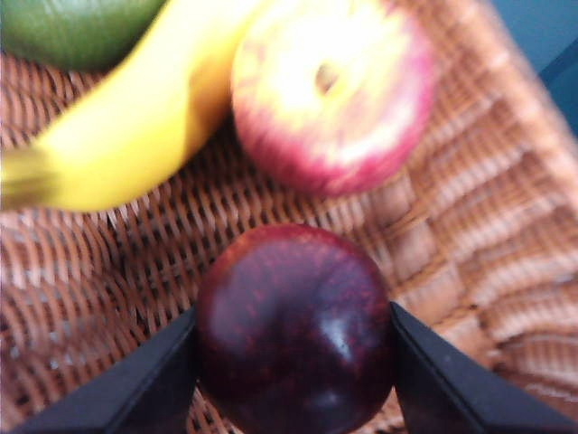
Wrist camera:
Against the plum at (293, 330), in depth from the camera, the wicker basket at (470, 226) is farther.
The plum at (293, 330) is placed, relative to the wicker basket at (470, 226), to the left in this shot.
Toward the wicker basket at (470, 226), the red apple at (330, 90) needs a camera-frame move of 5.9 cm to the right, 4.3 cm down and 3.7 cm forward.
